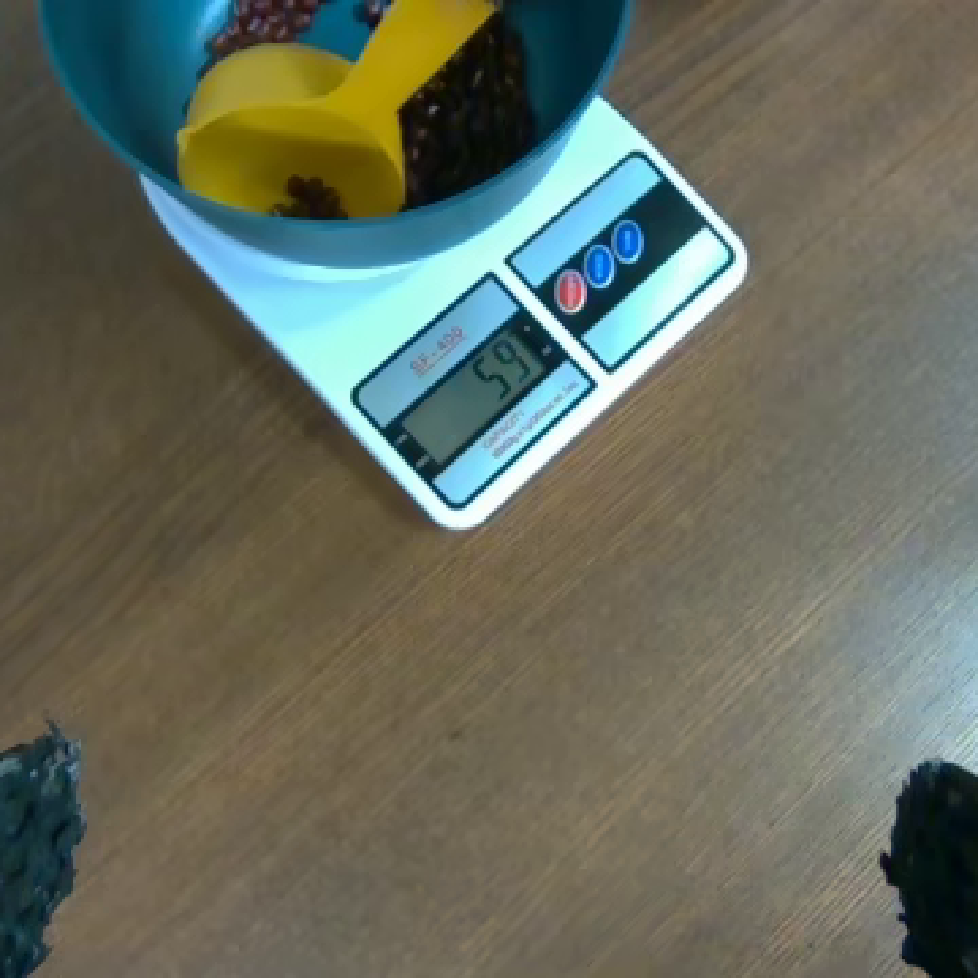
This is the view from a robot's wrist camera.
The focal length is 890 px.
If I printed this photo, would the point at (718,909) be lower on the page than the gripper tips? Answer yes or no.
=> yes
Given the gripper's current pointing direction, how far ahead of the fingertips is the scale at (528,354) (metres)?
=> 0.233
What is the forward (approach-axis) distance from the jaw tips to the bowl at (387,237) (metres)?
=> 0.183
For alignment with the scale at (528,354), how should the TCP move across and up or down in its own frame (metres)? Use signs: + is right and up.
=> (0.010, -0.022)
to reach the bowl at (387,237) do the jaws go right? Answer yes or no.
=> no
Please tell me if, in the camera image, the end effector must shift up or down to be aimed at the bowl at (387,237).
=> up
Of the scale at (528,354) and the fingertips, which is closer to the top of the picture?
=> the scale at (528,354)
